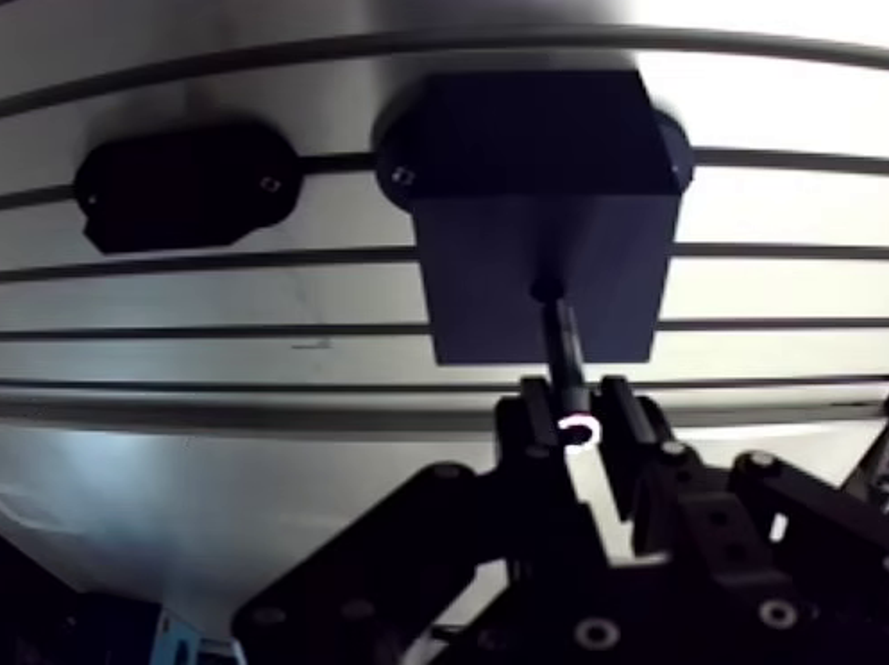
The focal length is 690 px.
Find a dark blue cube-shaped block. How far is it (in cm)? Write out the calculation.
Position in the image: (546, 190)
Edge pixels: (413, 219), (676, 216)
Size in the image = sqrt((676 - 413)^2 + (219 - 216)^2) = 263 px
Actual size ≈ 7.3 cm
Depth = focal length * actual size / size in the image = 690 * 7.3 / 263 = 19.2 cm
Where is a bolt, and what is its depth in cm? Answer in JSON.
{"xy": [780, 614], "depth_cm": 8.0}
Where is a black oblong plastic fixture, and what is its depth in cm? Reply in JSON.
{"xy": [179, 190], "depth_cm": 25.0}
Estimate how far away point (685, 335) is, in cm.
32.7
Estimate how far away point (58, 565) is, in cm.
67.0
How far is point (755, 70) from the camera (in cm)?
21.4
